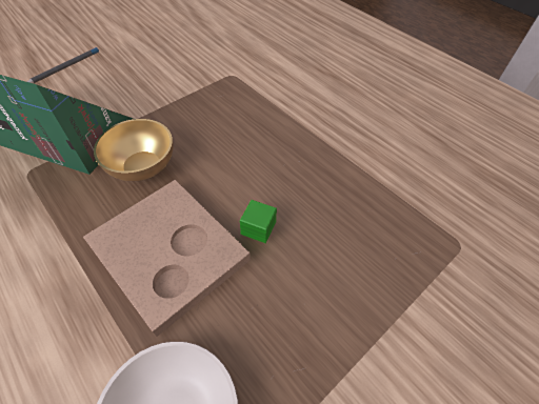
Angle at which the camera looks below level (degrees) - 54°
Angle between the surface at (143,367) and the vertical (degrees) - 35°
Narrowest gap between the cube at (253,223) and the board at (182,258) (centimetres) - 1.2 centimetres
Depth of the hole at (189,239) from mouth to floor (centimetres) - 0.7 centimetres
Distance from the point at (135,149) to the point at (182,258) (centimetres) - 17.4 centimetres
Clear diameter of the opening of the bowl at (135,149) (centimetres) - 8.0 centimetres
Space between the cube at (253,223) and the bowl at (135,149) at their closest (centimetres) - 10.9 centimetres
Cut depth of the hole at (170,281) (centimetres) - 0.9 centimetres
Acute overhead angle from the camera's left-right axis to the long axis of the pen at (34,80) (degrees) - 51°
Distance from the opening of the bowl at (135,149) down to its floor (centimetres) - 3.3 centimetres
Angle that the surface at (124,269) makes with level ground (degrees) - 0°
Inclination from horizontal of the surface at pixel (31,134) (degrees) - 90°
